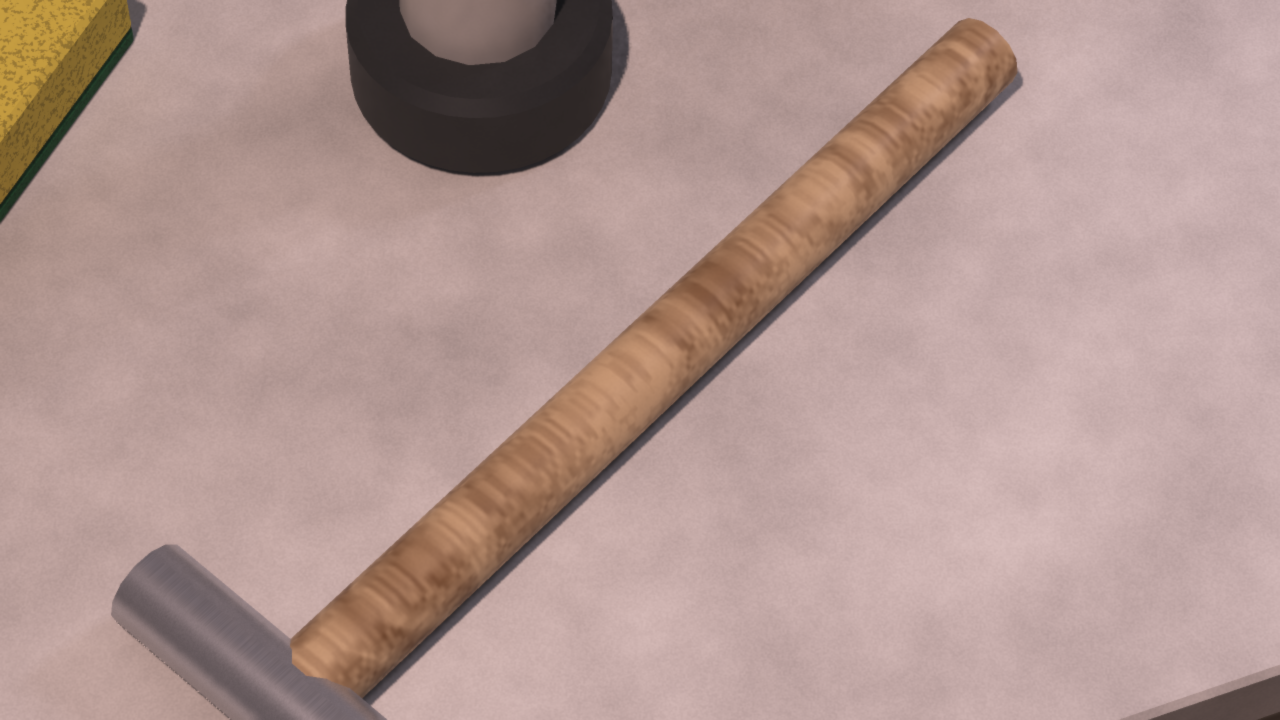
Prompt: For this image, determine the depth of point x=73, y=477. Use centimetres.
Response: 91.2

Prompt: What's the depth of point x=420, y=79 in this frame in centimetres?
Response: 94.9

Prompt: I'm wondering how far point x=73, y=477 is from point x=304, y=391. Use centimetres.
Response: 7.1

